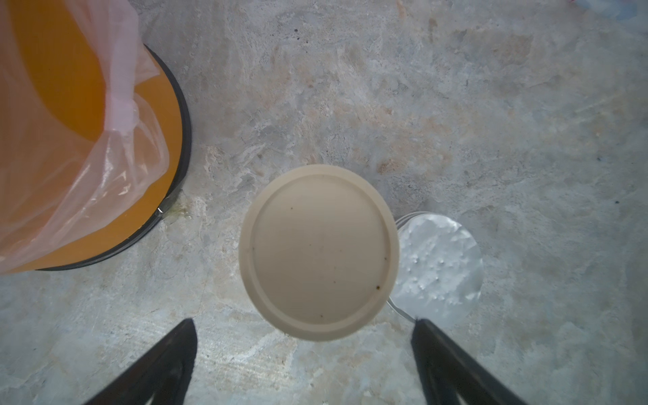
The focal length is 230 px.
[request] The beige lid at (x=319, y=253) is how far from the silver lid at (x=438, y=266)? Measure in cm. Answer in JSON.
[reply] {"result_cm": 12.1}
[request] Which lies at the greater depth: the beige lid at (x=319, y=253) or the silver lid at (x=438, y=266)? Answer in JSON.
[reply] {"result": "silver lid"}
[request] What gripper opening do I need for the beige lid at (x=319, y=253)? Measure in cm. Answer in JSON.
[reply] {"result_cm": 7.9}
